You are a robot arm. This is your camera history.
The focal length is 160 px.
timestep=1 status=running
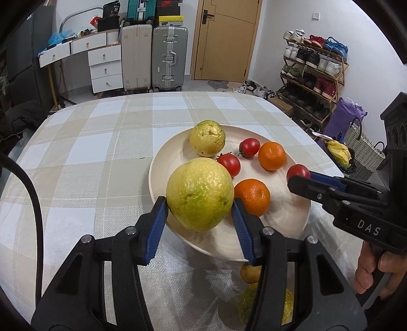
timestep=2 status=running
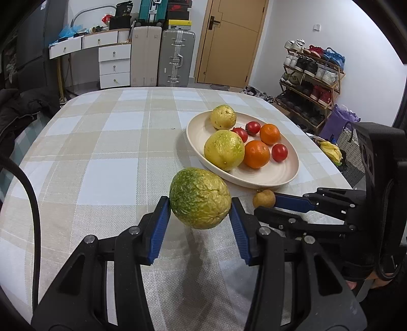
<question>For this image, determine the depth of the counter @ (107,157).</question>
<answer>19.9cm</answer>
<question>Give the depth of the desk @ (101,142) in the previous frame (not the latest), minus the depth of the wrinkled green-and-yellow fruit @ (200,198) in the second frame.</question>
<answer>12.3cm</answer>
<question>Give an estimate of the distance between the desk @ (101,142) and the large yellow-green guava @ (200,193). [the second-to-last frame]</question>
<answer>21.2cm</answer>
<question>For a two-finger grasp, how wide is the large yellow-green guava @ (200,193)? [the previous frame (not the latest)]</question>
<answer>5.0cm</answer>
